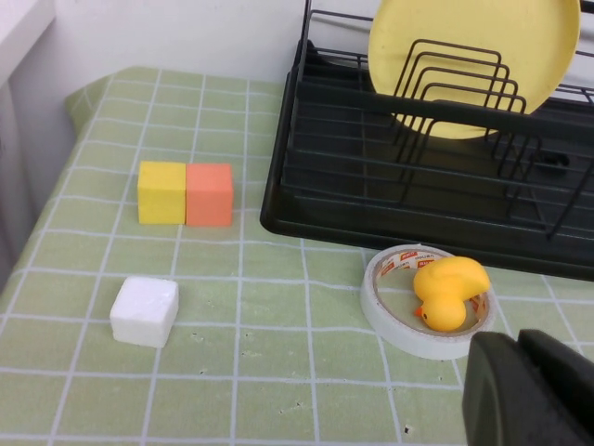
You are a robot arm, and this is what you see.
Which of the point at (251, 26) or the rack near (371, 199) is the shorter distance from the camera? rack near (371, 199)
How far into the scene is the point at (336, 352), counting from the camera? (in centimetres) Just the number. 38.4
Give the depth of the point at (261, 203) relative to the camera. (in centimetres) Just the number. 50.1
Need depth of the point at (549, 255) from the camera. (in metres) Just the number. 0.460
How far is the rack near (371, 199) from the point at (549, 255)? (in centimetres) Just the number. 15.1
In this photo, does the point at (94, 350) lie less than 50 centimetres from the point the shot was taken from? yes
